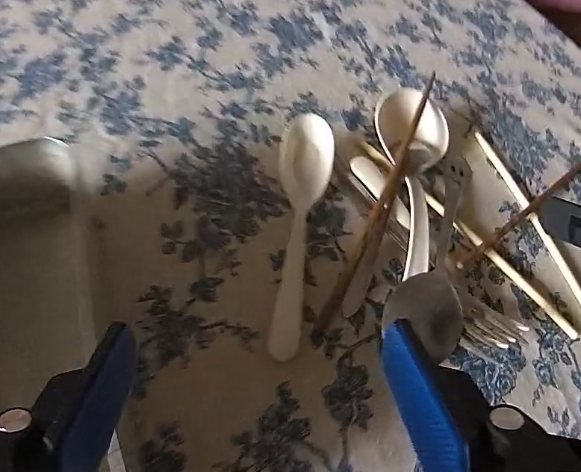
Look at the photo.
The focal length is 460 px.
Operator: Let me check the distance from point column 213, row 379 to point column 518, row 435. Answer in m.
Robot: 0.162m
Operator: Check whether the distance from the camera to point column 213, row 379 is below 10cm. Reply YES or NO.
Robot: NO
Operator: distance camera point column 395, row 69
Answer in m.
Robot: 0.368m
